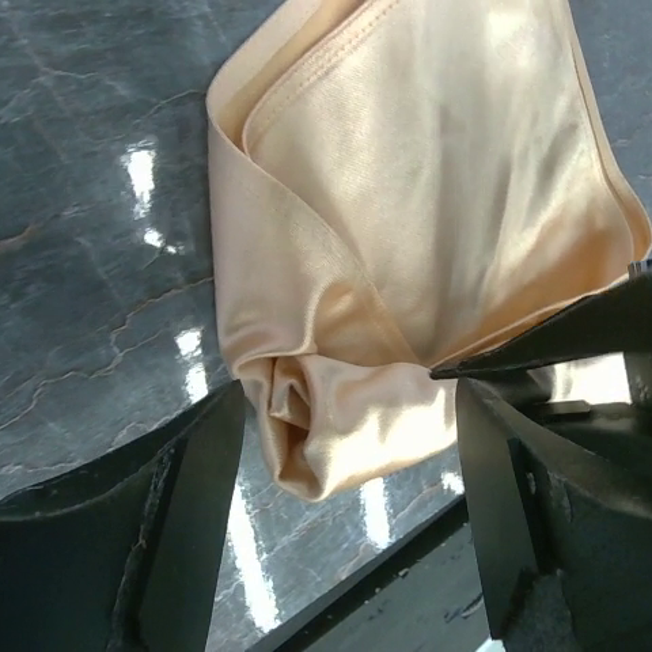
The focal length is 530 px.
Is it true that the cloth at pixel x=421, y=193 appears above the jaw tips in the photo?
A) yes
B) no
A

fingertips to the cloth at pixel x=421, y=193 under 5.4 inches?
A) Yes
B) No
A

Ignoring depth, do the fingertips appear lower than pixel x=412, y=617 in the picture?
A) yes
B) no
B

